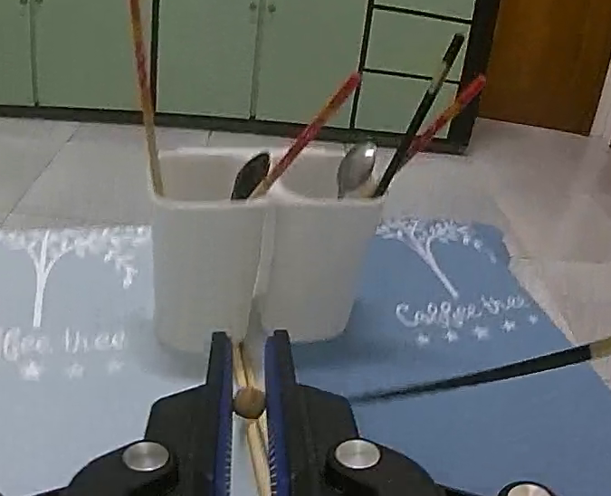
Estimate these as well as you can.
Give a pixel on any white cups, and its distance along the optical axis in mm.
(x=275, y=263), 368mm
